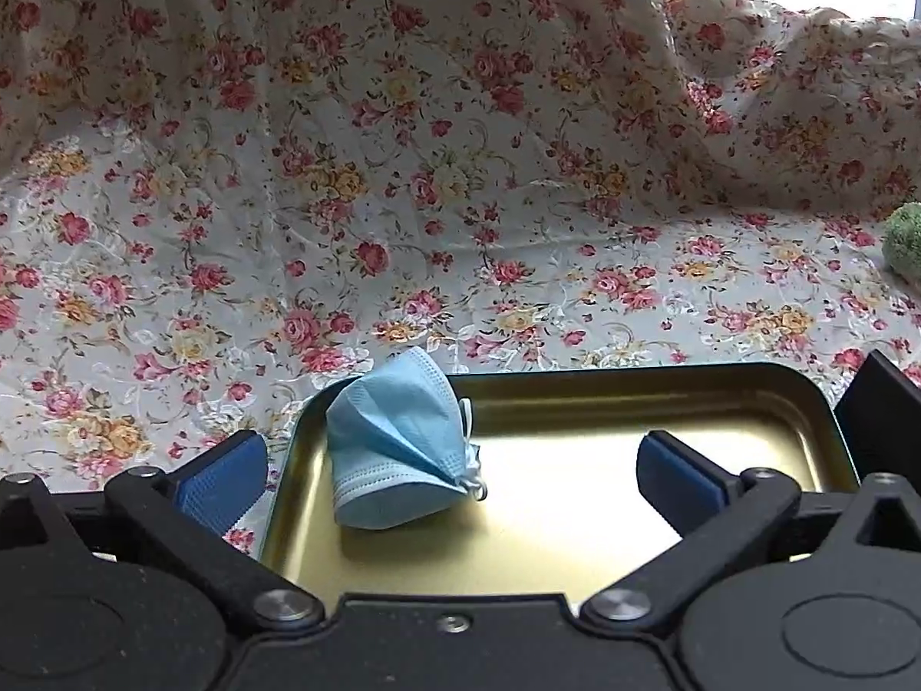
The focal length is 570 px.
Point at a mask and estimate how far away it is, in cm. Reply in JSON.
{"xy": [399, 447], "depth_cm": 27.5}
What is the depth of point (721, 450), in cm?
29.3
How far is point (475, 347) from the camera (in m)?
0.39
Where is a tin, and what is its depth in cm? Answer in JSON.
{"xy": [793, 408], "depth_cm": 29.3}
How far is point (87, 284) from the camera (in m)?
0.33
